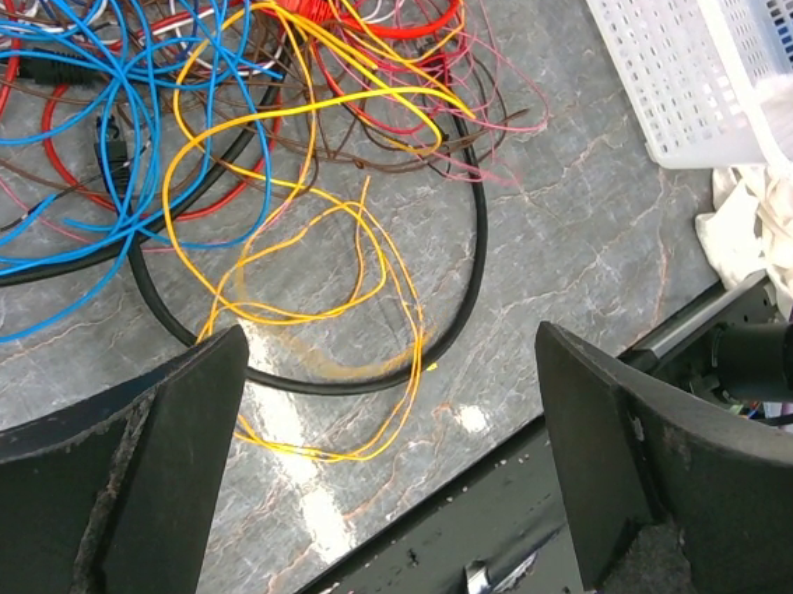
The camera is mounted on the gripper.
- is the white basket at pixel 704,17 more right than the gripper fingers
(Y/N)
- Y
- How far does the hand have to reach forward to get level with the white basket in centimeters?
- Around 26.3 centimetres
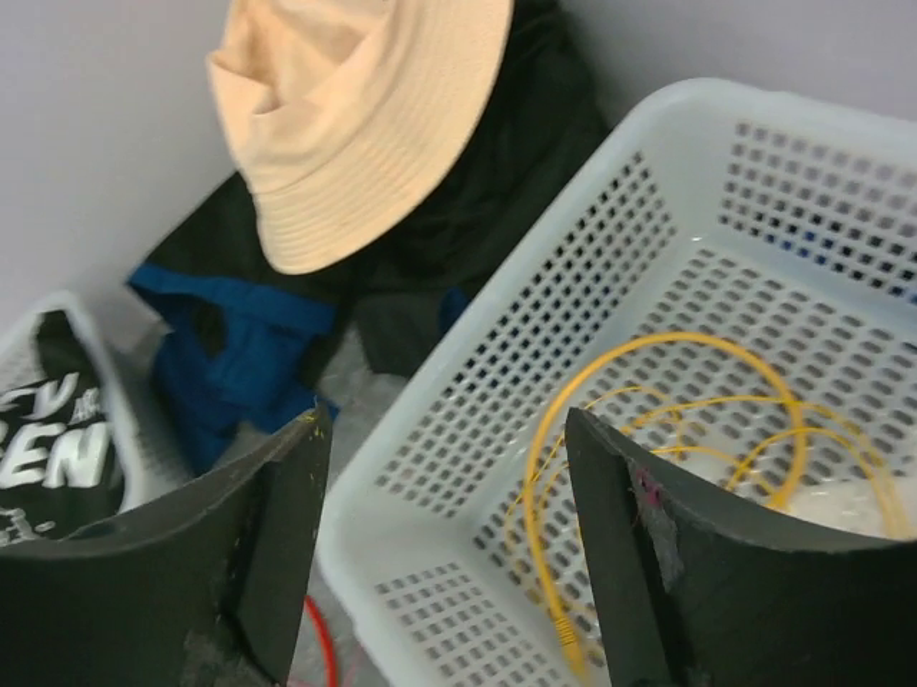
- is the white basket at pixel 747,215 more right than the gripper fingers
(Y/N)
- Y
- How far does the hand have to reach forward to get level with the white basket at pixel 747,215 in centimeters?
- Around 20.5 centimetres
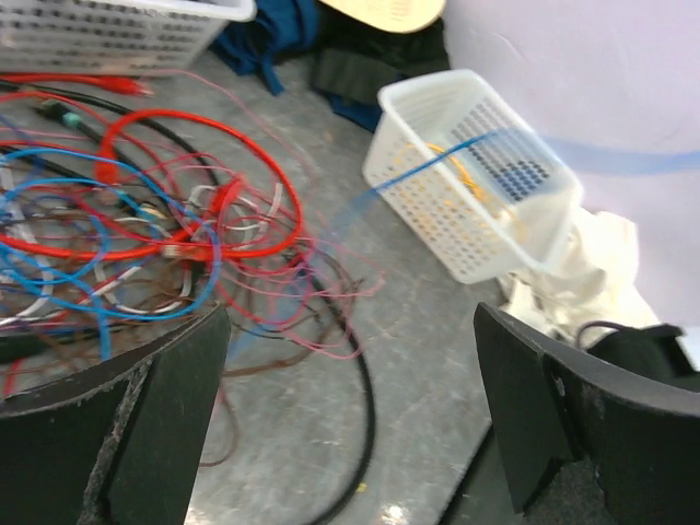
- is the white basket at pixel 494,229 more right than the gripper fingers
(Y/N)
- Y
- How far does the hand have to reach forward to get level with the white basket at pixel 494,229 in centimeters?
- Around 21.9 centimetres
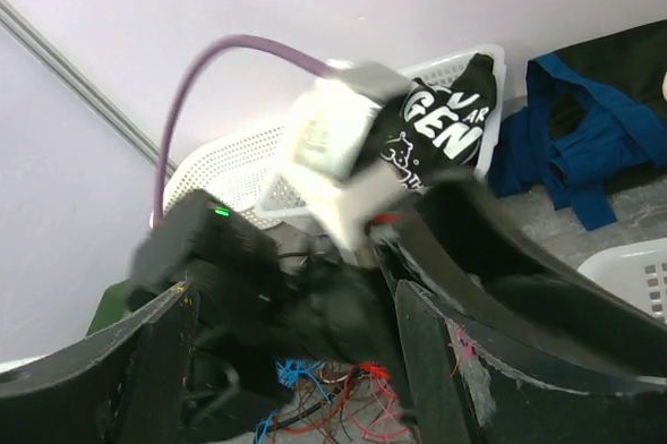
- is the white basket at pixel 630,271 more right than the gripper fingers
(Y/N)
- Y
- How far does the hand have to reach forward to get level with the white basket at pixel 630,271 in centimeters?
- Around 10.9 centimetres
